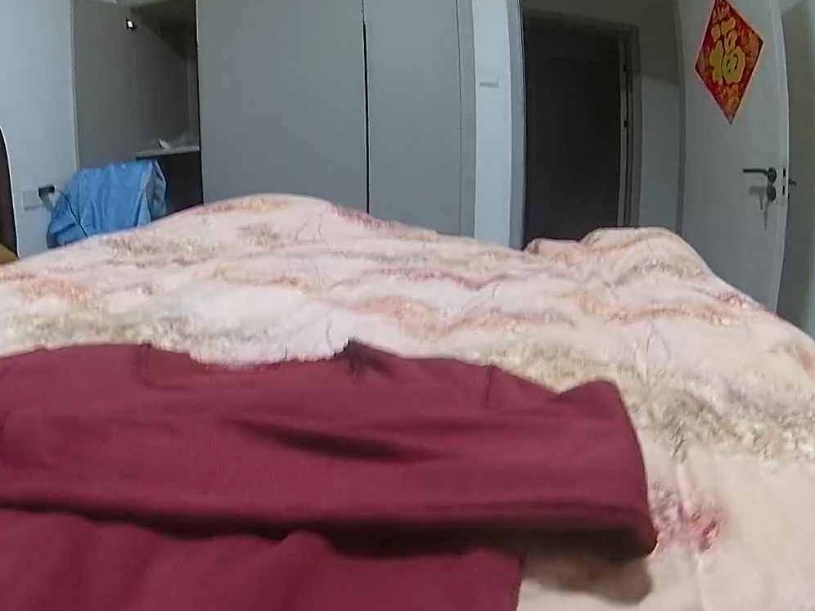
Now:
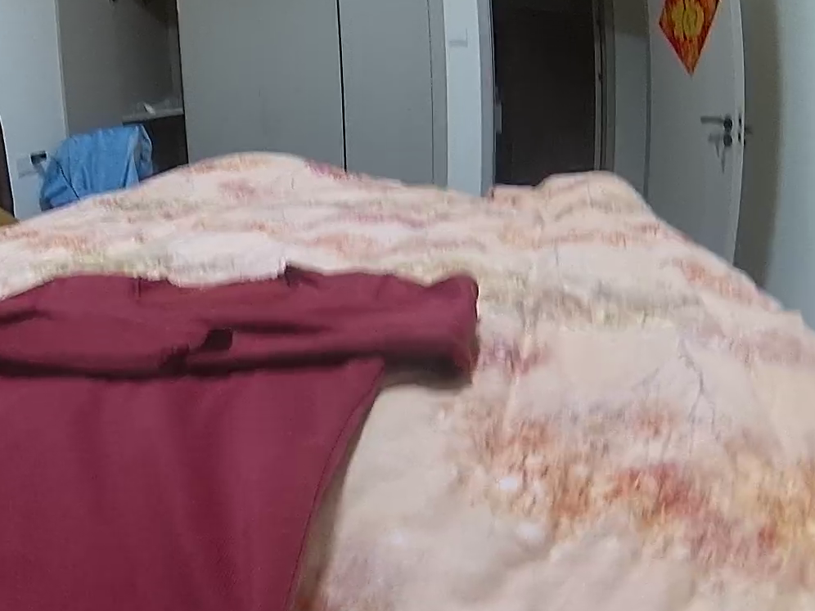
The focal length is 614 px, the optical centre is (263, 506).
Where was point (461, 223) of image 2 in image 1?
[523, 285]
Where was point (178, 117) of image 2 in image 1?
[194, 154]
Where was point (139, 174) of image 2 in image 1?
[151, 213]
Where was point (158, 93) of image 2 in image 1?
[174, 129]
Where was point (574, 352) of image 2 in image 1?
[747, 504]
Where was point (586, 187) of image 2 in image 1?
[645, 246]
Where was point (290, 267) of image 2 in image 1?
[355, 344]
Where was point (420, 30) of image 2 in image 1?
[449, 70]
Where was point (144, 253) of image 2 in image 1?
[152, 312]
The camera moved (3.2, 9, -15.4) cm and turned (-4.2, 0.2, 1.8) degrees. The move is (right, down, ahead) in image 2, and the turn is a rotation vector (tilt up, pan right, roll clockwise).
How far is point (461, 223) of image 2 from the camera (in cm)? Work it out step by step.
In image 1: (523, 285)
Lens distortion: too large to triangulate
Depth by eye ≈ 88.6 cm
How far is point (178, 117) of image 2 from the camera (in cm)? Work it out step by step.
In image 1: (194, 154)
Lens distortion: too large to triangulate
Depth by eye ≈ 280.9 cm
